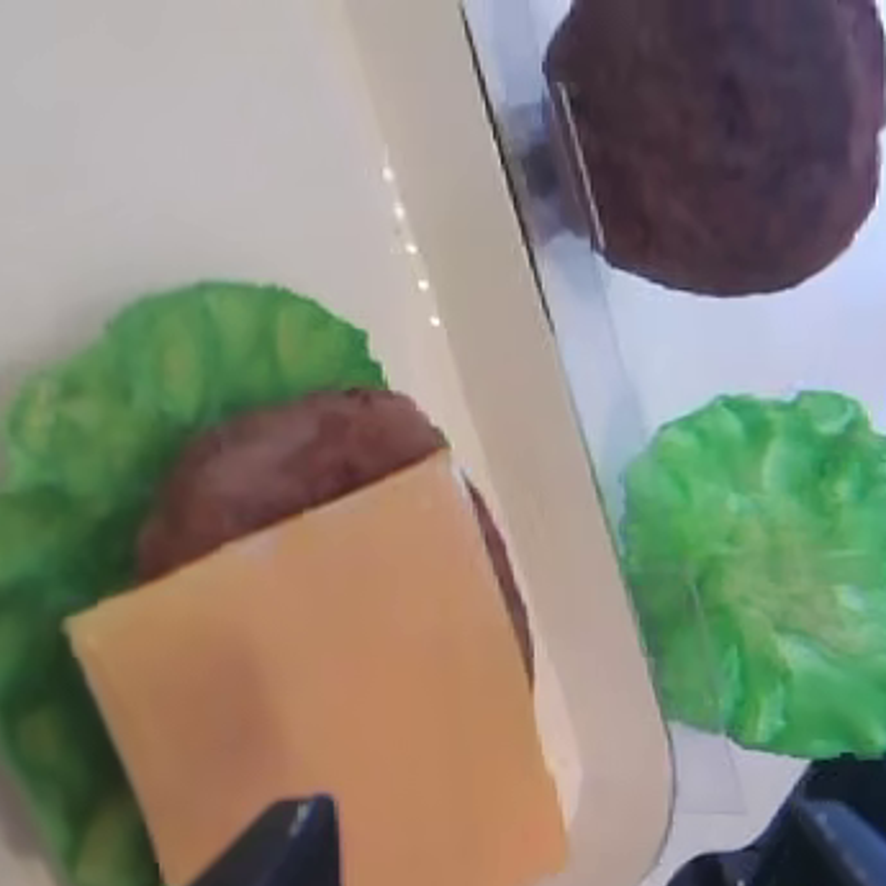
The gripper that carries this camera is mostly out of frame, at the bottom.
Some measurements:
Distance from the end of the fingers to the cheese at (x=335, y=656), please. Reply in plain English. The straight-line distance between the gripper tips and the cheese at (x=335, y=656) is 98 mm.
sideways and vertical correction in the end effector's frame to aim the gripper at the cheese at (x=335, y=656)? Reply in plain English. To center the cheese at (x=335, y=656) on the tool axis, the gripper moves 37 mm left and 22 mm down.
